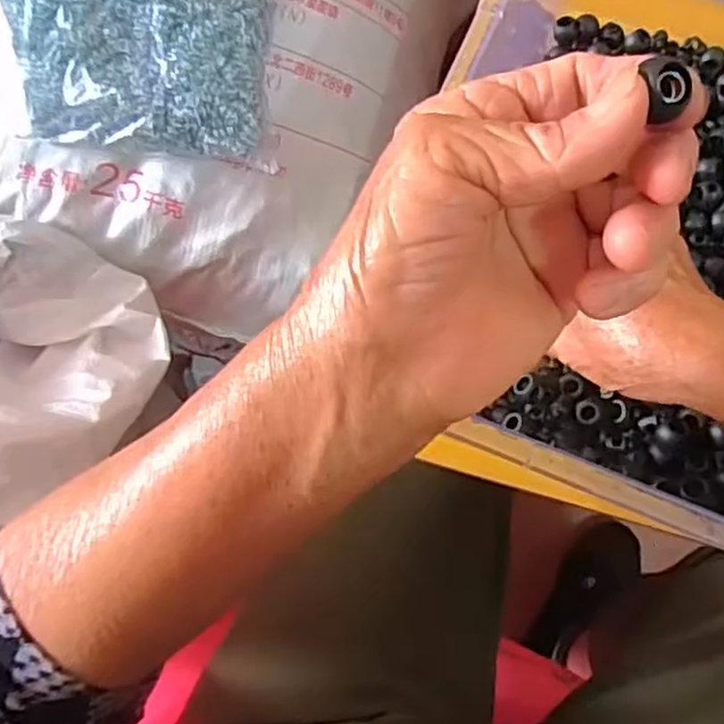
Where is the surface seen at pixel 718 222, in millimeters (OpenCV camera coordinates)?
(193, -75, 357)

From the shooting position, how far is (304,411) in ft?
0.618

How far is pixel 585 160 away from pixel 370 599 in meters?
0.347

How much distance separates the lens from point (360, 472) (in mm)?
196

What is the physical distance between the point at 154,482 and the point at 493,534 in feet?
1.018

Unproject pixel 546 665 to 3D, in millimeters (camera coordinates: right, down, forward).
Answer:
(142, 230, 540)

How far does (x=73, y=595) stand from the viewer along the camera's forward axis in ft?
0.752

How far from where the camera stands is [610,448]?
0.334 m

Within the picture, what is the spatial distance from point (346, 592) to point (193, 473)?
26.6 centimetres

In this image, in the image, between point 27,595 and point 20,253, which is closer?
point 27,595

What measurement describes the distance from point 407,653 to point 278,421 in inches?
11.65

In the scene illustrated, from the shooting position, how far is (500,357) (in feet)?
0.608

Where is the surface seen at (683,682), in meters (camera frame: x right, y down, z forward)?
(0.191, 0.189, 0.415)

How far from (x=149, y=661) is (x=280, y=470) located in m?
0.103

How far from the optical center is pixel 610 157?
158 mm

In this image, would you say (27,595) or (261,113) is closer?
(27,595)

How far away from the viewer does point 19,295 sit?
49.0 centimetres

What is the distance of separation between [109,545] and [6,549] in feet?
0.157

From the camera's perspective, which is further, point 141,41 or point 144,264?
point 144,264

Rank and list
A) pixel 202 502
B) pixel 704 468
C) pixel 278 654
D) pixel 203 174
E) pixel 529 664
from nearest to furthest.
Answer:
pixel 202 502 < pixel 704 468 < pixel 278 654 < pixel 203 174 < pixel 529 664

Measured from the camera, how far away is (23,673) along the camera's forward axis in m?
0.237

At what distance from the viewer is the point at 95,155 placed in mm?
467

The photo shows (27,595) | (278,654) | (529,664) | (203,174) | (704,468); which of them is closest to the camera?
(27,595)
